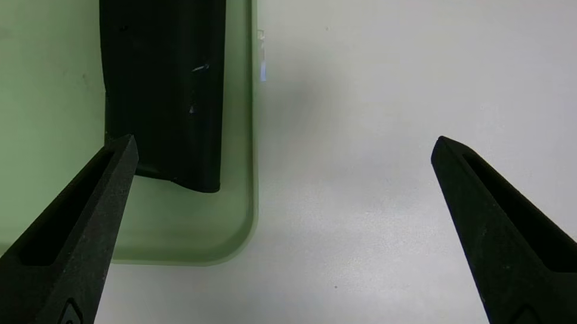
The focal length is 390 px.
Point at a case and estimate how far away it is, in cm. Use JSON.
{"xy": [163, 69], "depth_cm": 19.5}
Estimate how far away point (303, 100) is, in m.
0.230
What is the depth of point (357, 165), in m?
0.232
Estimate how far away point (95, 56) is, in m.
0.237
